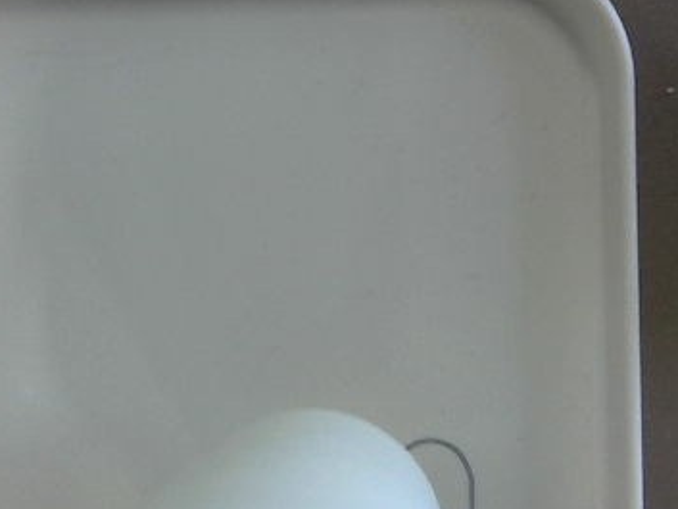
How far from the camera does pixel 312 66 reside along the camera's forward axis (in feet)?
0.732

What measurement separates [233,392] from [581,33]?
12.5cm

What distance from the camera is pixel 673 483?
220 millimetres

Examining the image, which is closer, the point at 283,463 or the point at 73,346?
the point at 283,463

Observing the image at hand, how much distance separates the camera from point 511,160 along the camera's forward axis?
8.57 inches

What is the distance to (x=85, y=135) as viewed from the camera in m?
0.234

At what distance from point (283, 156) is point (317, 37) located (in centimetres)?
3.2

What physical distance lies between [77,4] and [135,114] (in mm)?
33

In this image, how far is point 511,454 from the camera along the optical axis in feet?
0.735

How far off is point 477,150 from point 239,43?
0.067 meters

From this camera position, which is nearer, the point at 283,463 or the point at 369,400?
the point at 283,463

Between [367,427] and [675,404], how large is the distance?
0.076m

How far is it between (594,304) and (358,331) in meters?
0.059

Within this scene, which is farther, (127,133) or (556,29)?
(127,133)

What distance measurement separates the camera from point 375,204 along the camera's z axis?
0.224 meters

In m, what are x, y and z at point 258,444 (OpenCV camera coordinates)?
(-0.019, 0.045, 0.216)

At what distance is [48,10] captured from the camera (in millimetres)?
232

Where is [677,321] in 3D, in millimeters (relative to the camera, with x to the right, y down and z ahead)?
(83, 17, 217)

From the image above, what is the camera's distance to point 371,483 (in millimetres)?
191

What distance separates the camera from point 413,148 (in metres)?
0.221

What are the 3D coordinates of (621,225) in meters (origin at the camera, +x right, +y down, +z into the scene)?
(0.068, -0.007, 0.212)
